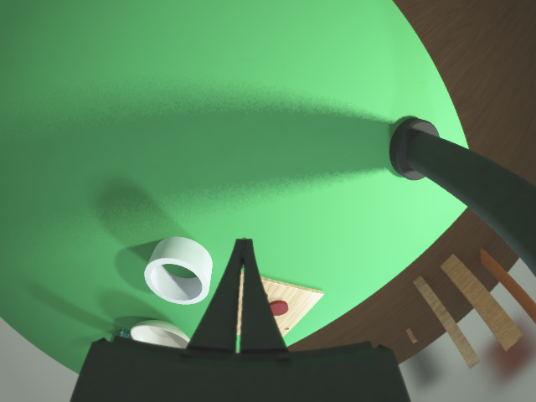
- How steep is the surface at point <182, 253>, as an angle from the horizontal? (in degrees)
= 90
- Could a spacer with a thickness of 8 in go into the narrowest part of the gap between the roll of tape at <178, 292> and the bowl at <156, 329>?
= nope
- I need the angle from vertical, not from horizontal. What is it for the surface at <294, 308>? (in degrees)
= 90
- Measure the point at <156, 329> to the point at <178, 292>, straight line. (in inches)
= 8
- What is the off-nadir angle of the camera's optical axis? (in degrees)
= 27
